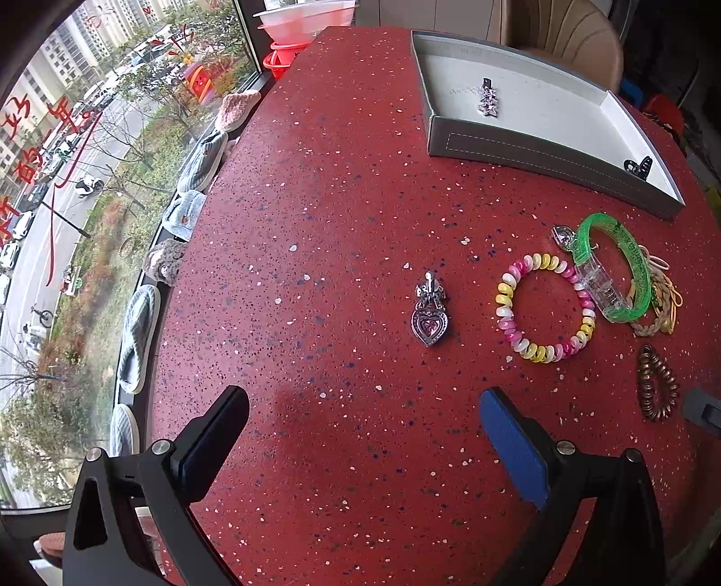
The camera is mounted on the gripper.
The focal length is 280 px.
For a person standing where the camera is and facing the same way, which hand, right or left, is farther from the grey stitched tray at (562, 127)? left
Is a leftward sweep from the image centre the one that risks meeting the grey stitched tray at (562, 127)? no
